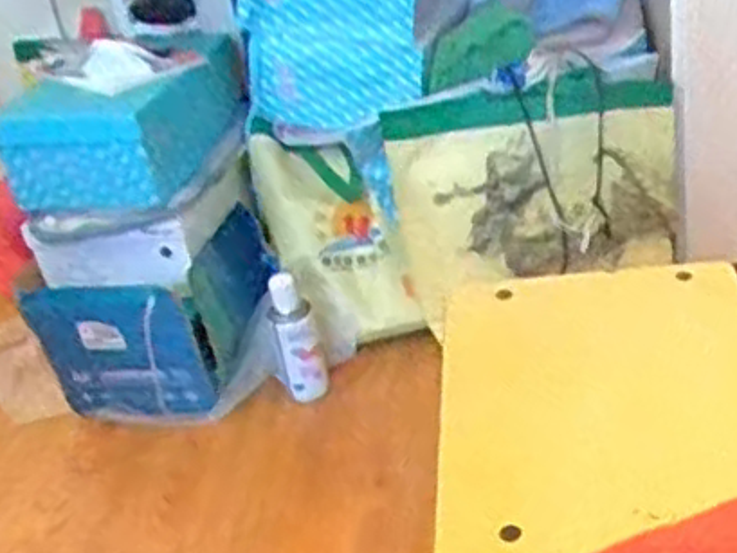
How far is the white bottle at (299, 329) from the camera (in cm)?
139.3
